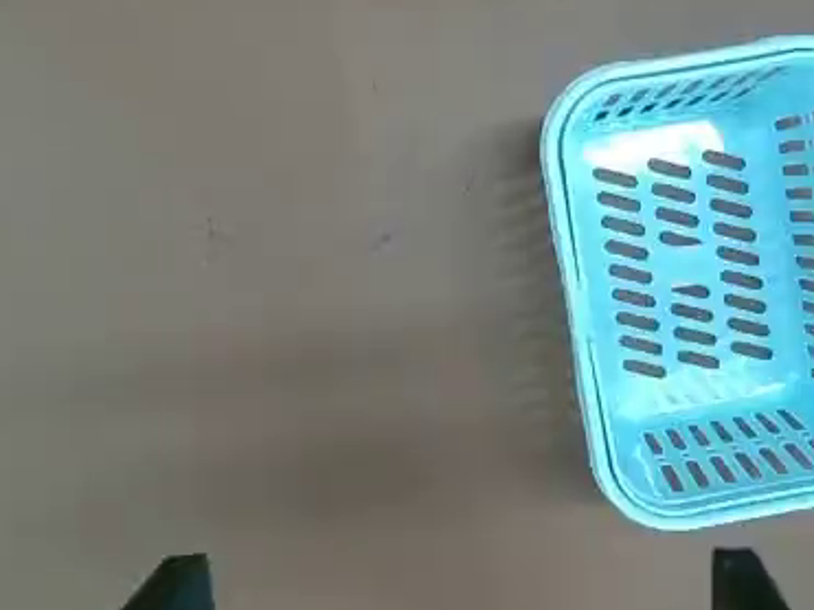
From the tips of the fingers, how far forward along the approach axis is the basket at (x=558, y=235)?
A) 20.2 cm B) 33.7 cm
B
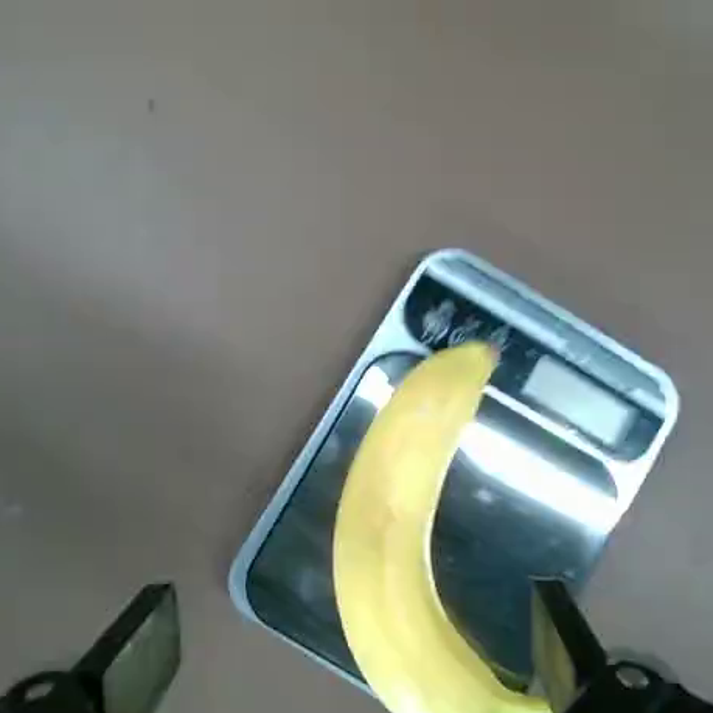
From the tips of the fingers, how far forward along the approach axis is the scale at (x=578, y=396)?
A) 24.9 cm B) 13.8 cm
B
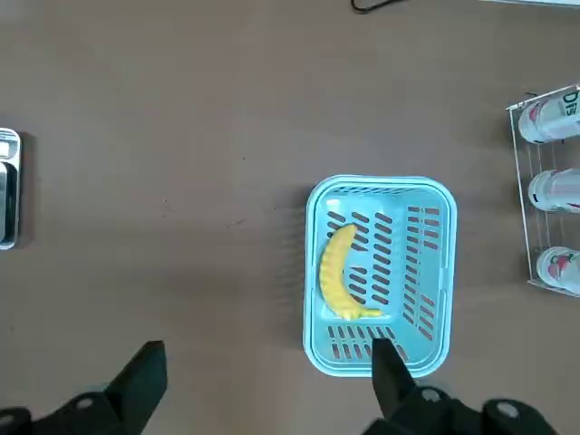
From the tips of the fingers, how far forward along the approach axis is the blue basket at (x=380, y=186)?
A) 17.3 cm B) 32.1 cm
B
